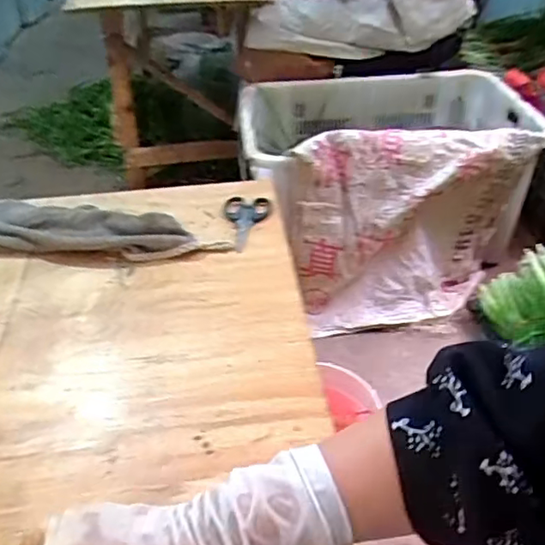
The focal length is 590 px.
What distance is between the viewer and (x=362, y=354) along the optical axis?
1.340 meters

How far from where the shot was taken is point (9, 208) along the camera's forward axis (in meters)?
0.770

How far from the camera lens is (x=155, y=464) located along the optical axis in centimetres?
47.1

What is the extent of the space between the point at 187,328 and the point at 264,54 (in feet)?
4.503

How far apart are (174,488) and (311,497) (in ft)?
0.610

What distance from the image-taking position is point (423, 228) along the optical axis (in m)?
1.390

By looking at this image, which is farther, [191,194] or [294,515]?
[191,194]

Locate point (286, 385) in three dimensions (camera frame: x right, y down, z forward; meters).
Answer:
(0.013, 0.104, 0.535)

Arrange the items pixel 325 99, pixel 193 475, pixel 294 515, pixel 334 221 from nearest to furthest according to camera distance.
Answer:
pixel 294 515 → pixel 193 475 → pixel 334 221 → pixel 325 99

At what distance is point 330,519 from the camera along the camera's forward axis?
302 mm

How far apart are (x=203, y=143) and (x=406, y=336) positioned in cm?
92.5

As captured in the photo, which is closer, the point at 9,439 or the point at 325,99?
the point at 9,439

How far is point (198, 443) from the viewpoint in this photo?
48.7 centimetres

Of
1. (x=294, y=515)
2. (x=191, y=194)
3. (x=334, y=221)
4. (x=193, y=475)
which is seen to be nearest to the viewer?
(x=294, y=515)

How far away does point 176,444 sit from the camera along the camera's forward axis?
487 mm

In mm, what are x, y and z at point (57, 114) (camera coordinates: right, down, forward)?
(-892, -653, 2467)

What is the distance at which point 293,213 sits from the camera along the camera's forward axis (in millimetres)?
1284

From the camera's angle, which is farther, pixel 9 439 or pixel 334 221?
pixel 334 221

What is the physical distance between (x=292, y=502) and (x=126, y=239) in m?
0.468

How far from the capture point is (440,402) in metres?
0.317

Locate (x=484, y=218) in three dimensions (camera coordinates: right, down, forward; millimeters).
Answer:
(532, -135, 1481)

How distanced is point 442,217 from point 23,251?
985 millimetres

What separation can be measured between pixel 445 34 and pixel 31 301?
1.812 metres
